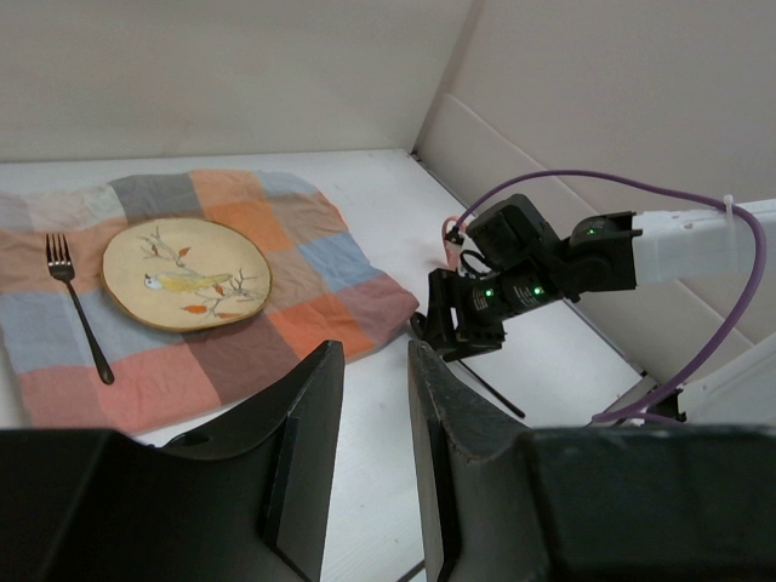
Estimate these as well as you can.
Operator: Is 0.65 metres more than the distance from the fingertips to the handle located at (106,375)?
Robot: yes
